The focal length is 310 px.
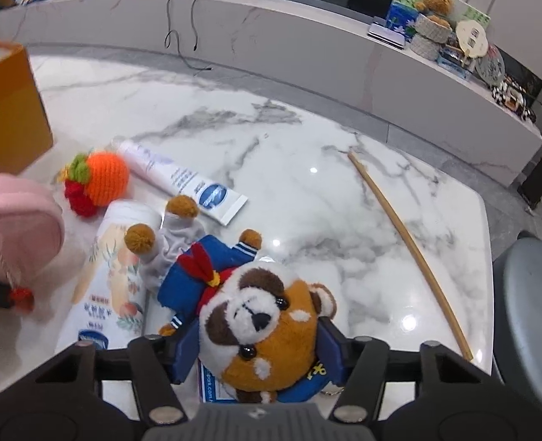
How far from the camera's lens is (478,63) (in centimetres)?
94.4

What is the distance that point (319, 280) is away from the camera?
21.9cm

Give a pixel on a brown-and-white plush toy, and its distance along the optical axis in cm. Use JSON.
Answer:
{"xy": [264, 327], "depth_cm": 12.2}

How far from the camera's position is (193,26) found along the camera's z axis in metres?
1.12

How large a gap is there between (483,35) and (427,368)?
1.40 metres

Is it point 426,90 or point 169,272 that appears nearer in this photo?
point 169,272

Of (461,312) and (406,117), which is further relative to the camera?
(406,117)

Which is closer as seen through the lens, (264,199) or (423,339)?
(423,339)

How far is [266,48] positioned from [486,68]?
903 millimetres

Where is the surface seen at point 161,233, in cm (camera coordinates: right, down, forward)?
(-6.2, 0.7, 17.0)

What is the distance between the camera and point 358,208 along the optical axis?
271mm

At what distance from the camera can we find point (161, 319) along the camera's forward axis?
17.7 centimetres

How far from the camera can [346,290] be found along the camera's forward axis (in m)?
0.22

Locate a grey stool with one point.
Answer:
(541, 322)

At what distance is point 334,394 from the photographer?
0.16 metres

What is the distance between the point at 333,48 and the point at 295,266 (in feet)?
3.52

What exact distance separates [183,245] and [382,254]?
15.9 centimetres

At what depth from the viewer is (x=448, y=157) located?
3.669 ft

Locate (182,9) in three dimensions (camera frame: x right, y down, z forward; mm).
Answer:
(-357, -894, 1070)
